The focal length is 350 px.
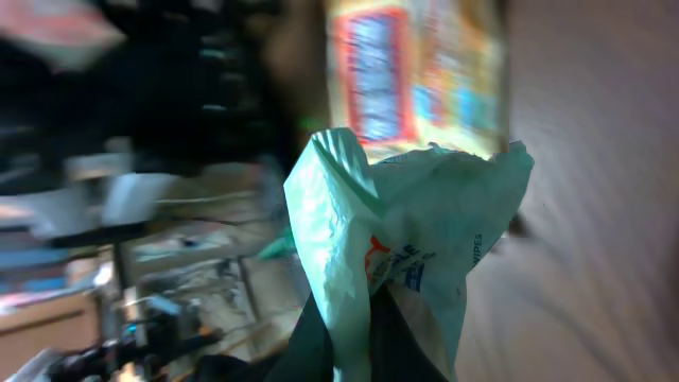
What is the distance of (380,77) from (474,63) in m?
0.06

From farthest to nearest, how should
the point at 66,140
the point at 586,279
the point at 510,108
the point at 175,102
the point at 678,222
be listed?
the point at 175,102 > the point at 66,140 > the point at 510,108 > the point at 586,279 > the point at 678,222

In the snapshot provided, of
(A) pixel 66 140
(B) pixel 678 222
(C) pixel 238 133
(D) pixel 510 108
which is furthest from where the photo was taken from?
(C) pixel 238 133

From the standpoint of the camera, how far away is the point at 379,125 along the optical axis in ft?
0.75

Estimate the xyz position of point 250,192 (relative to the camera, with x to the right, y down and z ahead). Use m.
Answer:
(-0.111, 0.004, 0.448)

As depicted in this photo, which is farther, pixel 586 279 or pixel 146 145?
pixel 146 145

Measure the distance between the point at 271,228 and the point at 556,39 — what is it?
0.34 meters

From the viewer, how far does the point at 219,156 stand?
36.4 cm

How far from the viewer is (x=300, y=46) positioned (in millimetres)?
369

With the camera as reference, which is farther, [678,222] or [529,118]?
[529,118]

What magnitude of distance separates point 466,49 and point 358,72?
68 millimetres

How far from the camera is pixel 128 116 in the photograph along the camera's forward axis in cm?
28.1

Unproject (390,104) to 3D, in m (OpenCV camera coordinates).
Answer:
(0.035, -0.055, 0.222)

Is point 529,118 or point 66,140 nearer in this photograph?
point 529,118

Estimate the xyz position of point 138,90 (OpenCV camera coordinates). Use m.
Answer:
(-0.161, -0.080, 0.278)

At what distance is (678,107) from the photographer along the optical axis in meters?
0.16

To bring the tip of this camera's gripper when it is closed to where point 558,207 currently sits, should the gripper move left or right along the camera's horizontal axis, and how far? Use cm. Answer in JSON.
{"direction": "right", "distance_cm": 12.8}

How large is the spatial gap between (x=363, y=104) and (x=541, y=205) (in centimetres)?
12.6

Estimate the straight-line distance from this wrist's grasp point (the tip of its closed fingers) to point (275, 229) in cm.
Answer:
32.8

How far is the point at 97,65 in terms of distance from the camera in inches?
10.14

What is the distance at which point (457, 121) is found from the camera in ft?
0.70

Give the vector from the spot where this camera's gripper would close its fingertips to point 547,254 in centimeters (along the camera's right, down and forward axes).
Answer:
(12.6, 0.3, 10.8)

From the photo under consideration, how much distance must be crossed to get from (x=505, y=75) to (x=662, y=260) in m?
0.13

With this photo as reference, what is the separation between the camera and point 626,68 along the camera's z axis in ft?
0.55

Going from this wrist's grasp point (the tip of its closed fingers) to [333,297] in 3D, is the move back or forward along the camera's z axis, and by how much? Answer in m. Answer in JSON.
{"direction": "back", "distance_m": 0.022}

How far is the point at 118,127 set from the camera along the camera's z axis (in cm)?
28.0

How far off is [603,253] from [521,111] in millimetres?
90
